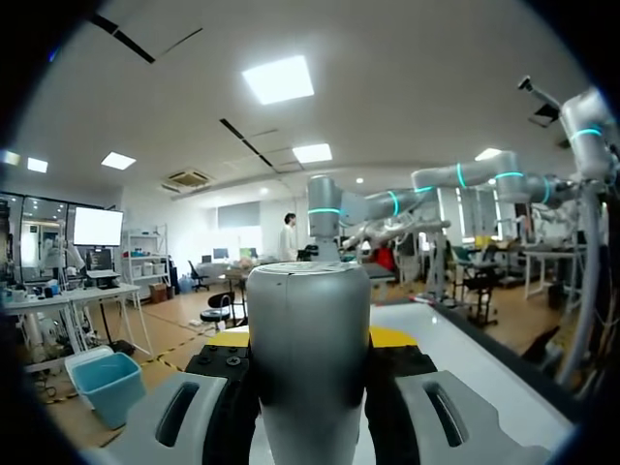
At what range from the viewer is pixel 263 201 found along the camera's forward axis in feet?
17.27

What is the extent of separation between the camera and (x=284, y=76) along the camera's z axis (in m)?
1.44

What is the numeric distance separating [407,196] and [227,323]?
8.885 feet

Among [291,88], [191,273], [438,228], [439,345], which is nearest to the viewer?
[439,345]

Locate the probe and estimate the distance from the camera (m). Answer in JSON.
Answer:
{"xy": [307, 368], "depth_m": 0.066}

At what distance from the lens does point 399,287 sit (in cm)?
392.6

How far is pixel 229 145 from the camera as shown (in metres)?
2.72

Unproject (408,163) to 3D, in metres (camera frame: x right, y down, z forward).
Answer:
(1.947, -1.592, 3.756)

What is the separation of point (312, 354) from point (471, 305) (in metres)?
2.98

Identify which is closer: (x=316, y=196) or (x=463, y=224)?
(x=316, y=196)

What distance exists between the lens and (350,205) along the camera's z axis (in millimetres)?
650

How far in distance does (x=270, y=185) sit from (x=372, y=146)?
2486 mm

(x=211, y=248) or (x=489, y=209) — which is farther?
(x=211, y=248)

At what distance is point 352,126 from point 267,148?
4.567 ft

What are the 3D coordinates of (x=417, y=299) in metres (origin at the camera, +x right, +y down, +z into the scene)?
(0.441, 0.260, 0.782)

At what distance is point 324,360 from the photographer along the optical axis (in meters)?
0.07

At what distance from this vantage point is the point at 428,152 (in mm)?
3190

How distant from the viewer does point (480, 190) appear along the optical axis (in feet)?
11.96
